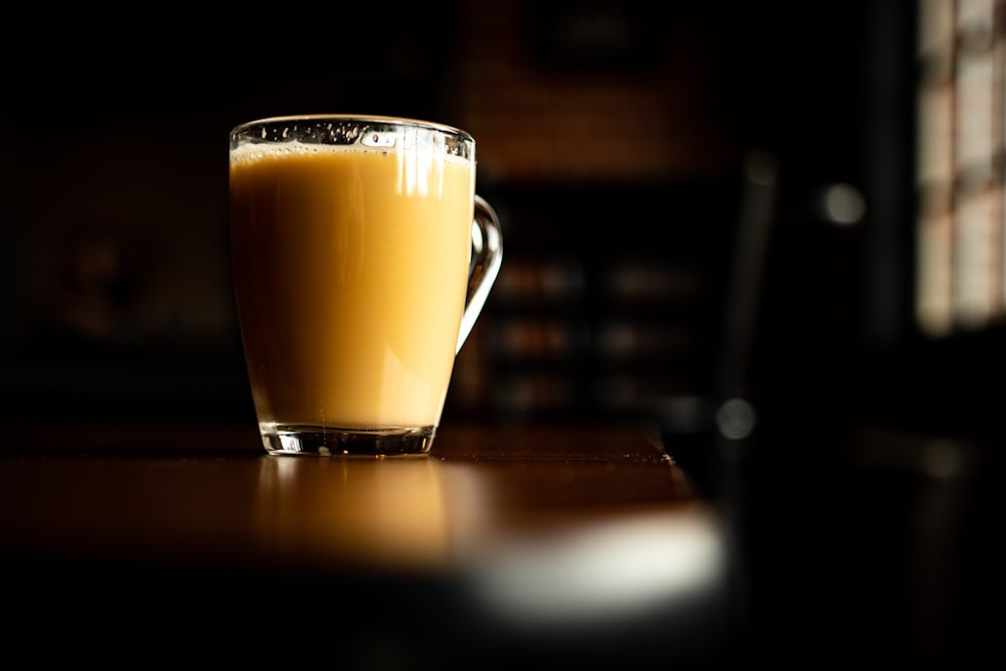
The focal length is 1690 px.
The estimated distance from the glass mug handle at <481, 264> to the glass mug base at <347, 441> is 93 mm.
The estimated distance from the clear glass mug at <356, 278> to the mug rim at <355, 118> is 50 mm.
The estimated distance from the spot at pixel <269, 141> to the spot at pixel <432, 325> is 79 mm.
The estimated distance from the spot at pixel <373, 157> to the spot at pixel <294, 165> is 25 mm.
